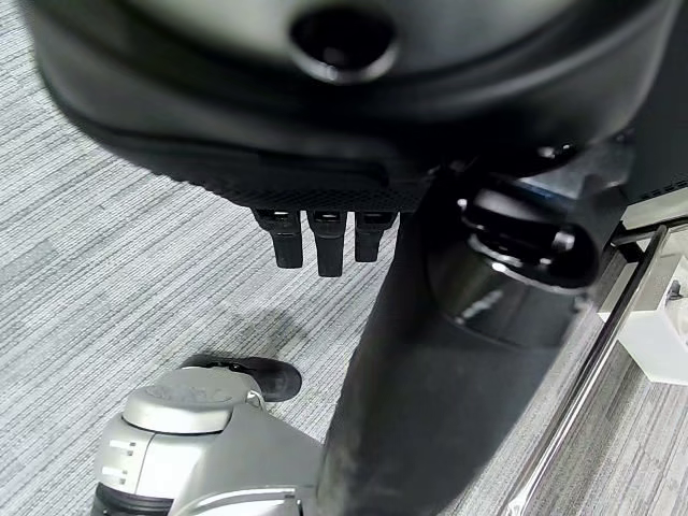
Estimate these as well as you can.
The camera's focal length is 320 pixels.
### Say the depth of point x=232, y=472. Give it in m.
0.172 m or so.

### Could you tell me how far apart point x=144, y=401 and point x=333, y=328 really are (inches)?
Just about 16.2 in.

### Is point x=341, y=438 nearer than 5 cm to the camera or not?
No.

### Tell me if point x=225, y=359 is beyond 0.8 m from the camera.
No.

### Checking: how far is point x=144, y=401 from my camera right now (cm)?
23.6 cm.

